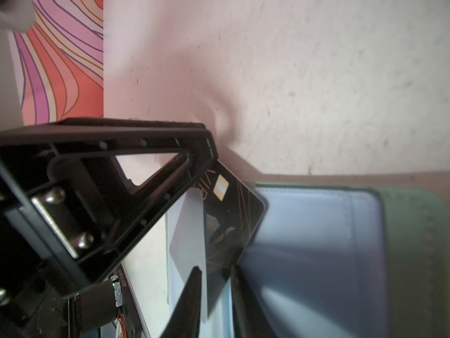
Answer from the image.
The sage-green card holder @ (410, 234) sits 77 millimeters from the gripper's fingertips.
